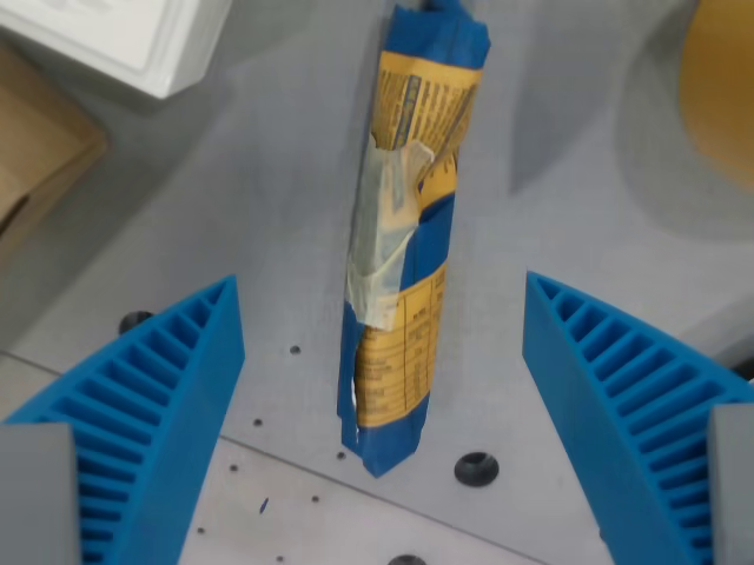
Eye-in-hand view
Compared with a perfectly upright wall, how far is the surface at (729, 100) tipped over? 1°.
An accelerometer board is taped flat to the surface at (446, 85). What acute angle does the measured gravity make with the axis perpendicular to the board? 9°.
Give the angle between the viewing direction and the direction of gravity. 25°.
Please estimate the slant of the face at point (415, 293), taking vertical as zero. 43°.
